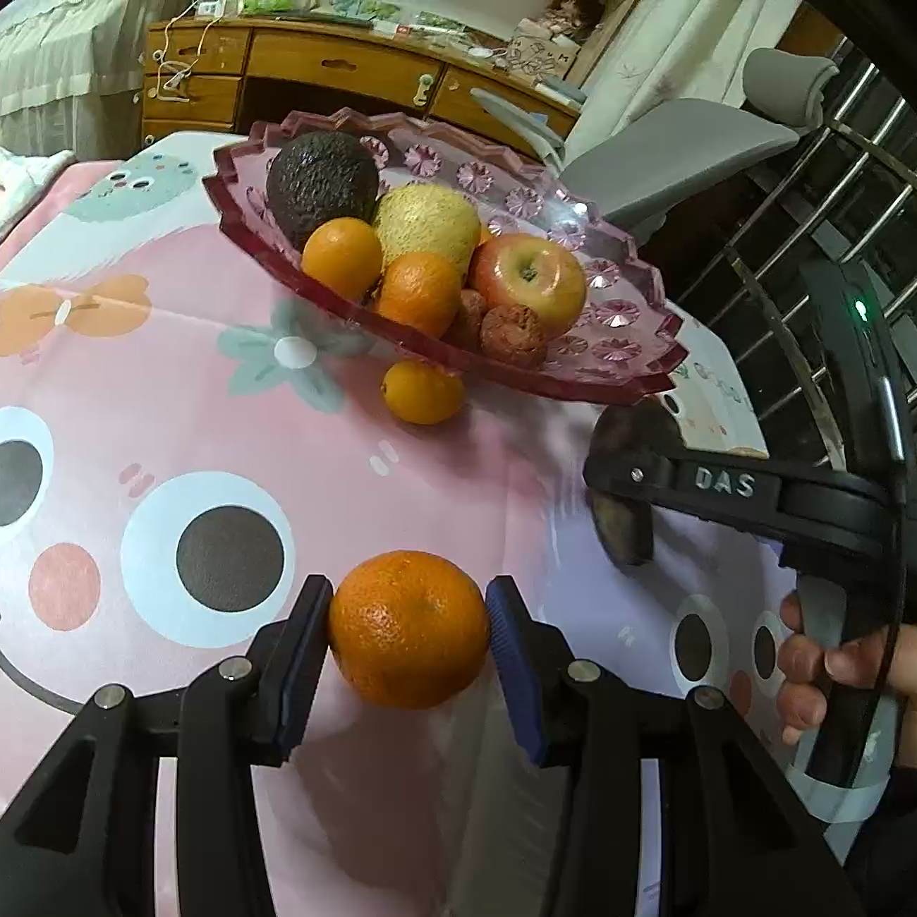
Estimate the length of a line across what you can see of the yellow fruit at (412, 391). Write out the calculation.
Real size ≈ 3.7 cm
Endpoints: (383, 381), (460, 407)
Apparent size = √((460 − 383)² + (407 − 381)²) = 81 px
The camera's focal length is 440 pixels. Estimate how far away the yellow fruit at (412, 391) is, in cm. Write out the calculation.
Distance = focal length × real size / apparent size = 440 × 3.7 / 81 = 20.1 cm
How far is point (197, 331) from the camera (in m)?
0.191
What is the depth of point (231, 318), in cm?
20.0
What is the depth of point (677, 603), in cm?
20.7
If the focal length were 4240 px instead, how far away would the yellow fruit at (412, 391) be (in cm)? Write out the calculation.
Distance = focal length × real size / apparent size = 4240 × 3.7 / 81 = 193.7 cm
